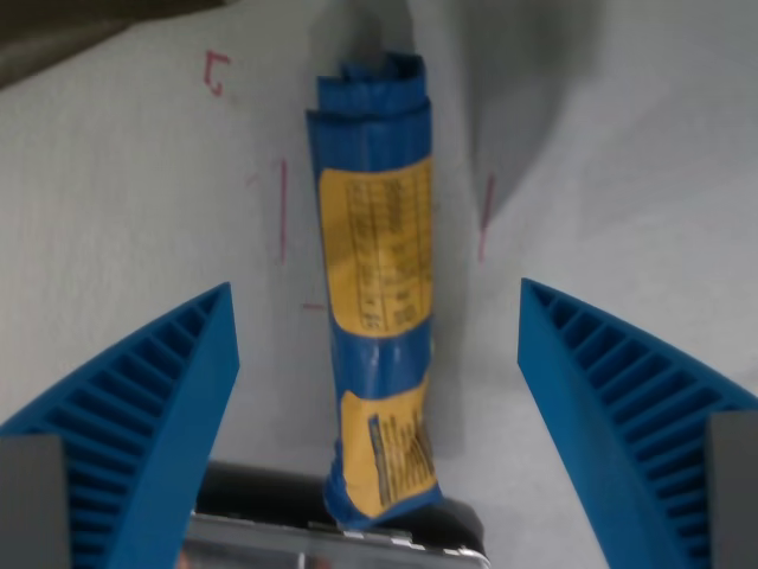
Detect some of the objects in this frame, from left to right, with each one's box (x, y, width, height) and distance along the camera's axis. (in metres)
dark brown object: [0, 0, 230, 88]; 0.203 m
dark brown object: [195, 462, 289, 92]; 0.277 m
blue and yellow wrapper: [308, 55, 134, 474]; 0.184 m

